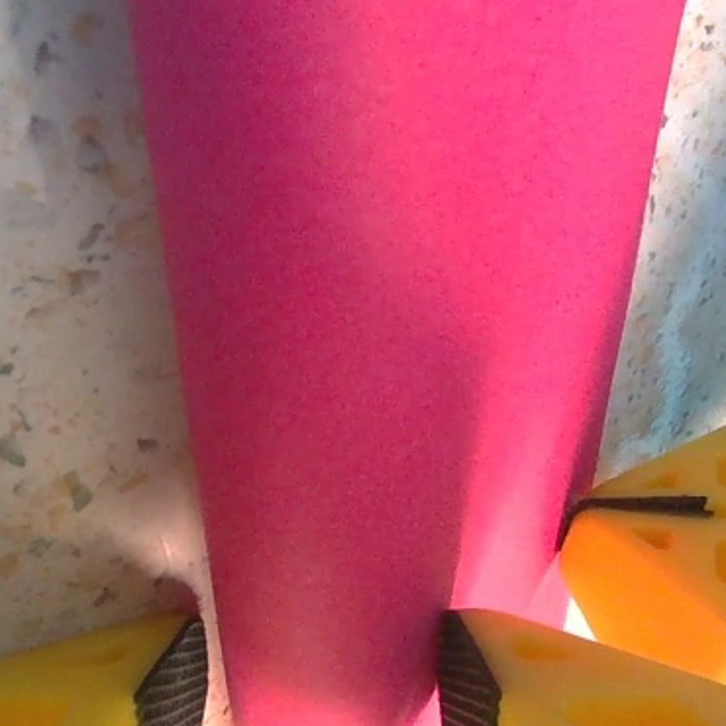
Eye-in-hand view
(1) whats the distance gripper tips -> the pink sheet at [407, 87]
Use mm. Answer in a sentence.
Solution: Measured at the fingertips, my distance to the pink sheet is 64 millimeters.
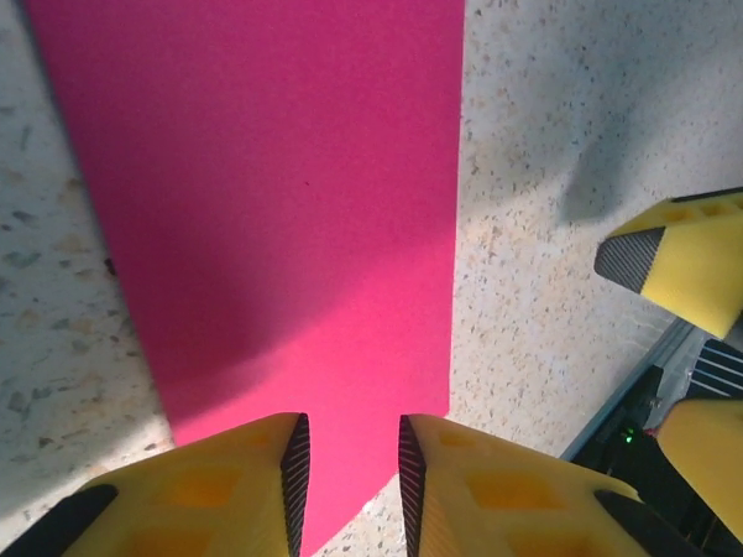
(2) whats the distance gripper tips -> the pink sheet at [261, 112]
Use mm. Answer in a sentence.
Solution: Measured at the fingertips, my distance to the pink sheet is 64 millimeters.
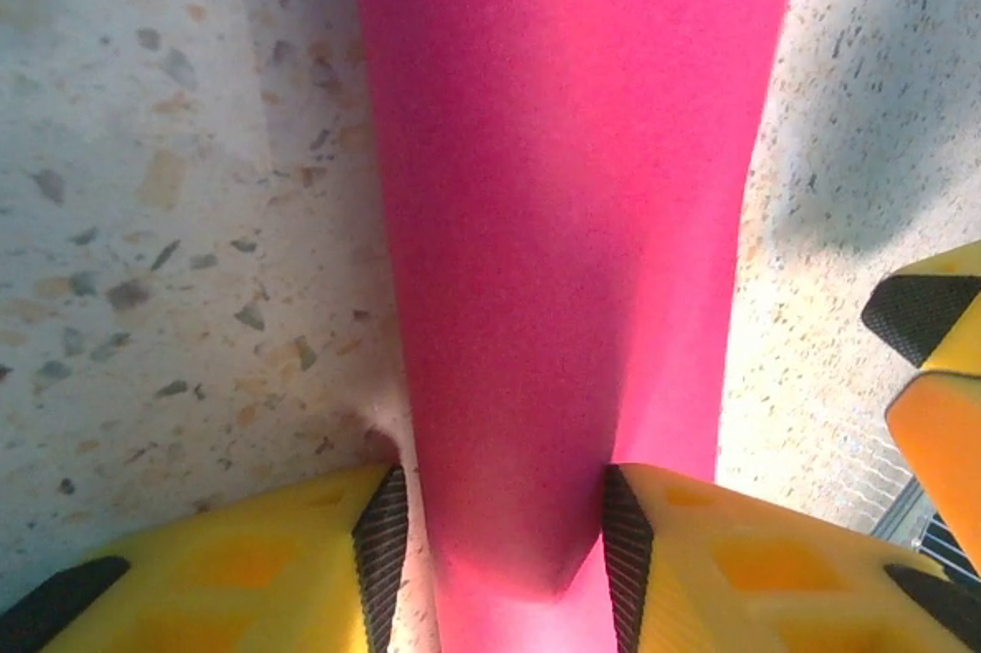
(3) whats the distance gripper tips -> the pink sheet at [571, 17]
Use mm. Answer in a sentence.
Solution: Measured at the fingertips, my distance to the pink sheet is 65 millimeters.
